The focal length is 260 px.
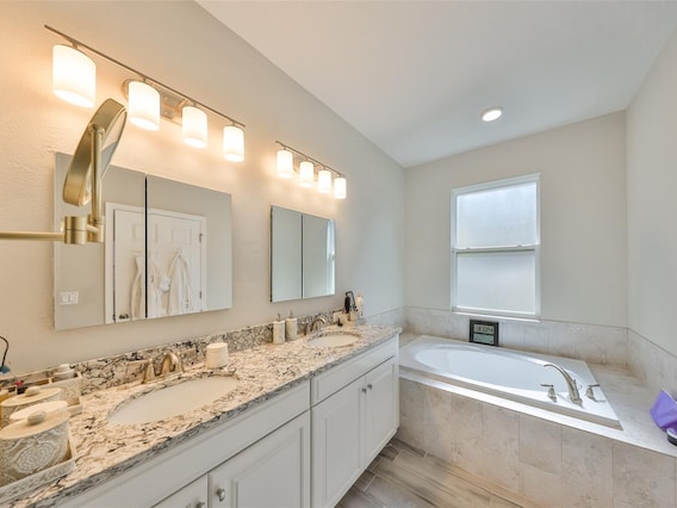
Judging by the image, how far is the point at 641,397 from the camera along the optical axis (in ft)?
5.12

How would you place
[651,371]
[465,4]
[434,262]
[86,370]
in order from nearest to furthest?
[86,370] → [465,4] → [651,371] → [434,262]

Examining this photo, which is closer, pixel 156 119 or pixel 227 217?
pixel 156 119

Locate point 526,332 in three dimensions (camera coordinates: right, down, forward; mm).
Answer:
(1813, 750, 2369)

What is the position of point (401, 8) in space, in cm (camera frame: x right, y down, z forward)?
(32, -123, 128)

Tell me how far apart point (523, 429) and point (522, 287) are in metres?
1.41

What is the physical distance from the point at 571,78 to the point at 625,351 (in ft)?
7.05

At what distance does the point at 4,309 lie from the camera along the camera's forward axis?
2.88ft

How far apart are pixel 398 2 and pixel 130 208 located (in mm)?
1556

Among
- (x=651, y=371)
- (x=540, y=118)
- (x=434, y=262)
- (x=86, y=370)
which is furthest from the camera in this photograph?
(x=434, y=262)

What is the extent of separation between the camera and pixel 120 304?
108cm

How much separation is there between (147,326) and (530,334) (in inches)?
116

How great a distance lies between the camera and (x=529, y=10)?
4.03ft

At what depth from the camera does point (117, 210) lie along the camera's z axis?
1.09m

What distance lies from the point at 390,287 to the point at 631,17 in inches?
96.7

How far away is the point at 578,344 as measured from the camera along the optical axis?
215 cm

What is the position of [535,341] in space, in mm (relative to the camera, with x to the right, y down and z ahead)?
(1869, 825, 2318)

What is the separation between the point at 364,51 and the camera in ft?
5.06

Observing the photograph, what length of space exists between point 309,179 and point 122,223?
41.4 inches

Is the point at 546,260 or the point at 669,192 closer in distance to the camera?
the point at 669,192

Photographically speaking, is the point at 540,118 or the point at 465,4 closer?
the point at 465,4

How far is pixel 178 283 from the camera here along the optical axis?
48.9 inches

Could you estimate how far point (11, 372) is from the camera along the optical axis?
2.86 ft
